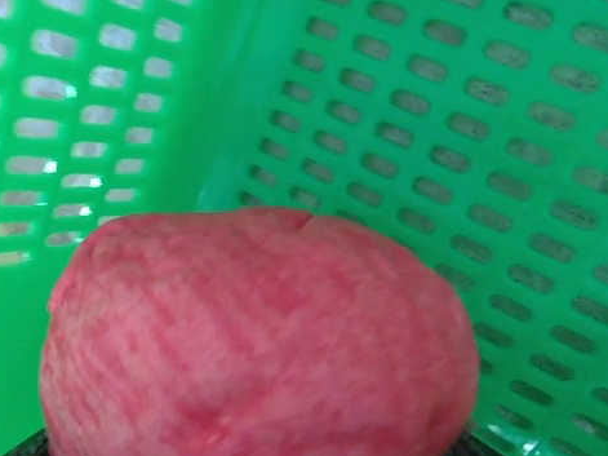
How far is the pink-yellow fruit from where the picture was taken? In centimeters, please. 7.2 centimeters
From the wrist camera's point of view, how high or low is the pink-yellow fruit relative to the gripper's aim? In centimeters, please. Up 2.8 centimeters
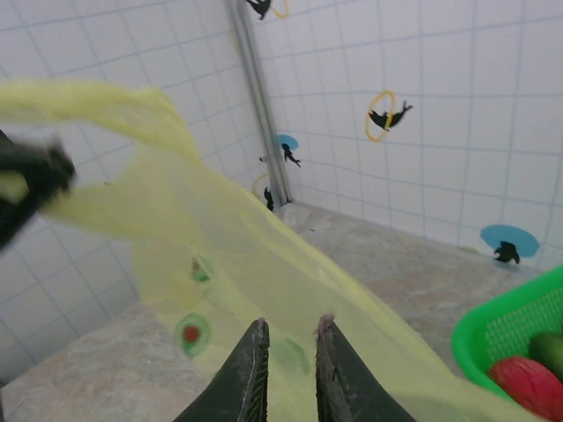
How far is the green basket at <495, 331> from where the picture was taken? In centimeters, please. 39.7 centimeters
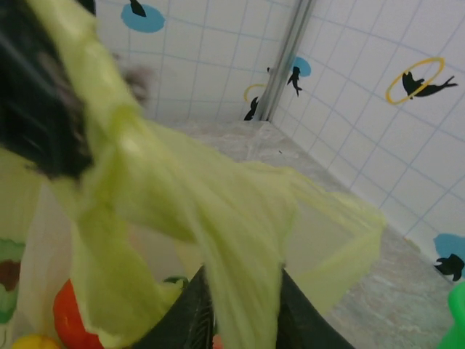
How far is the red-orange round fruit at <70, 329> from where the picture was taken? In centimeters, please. 23.2 centimeters
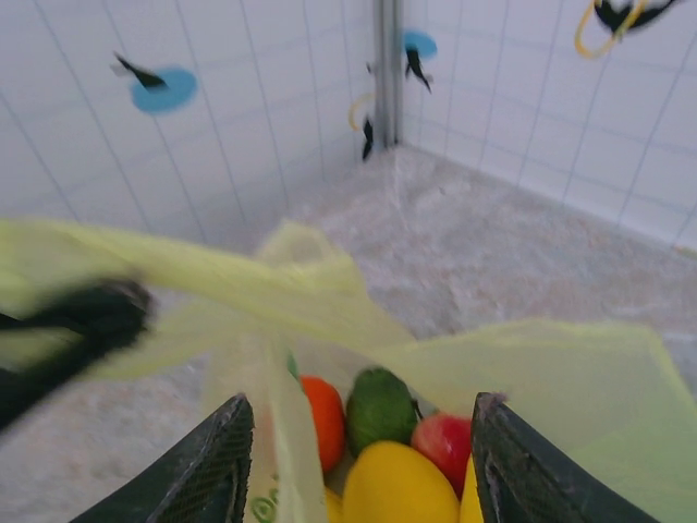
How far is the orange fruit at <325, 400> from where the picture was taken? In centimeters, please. 33.2 centimeters
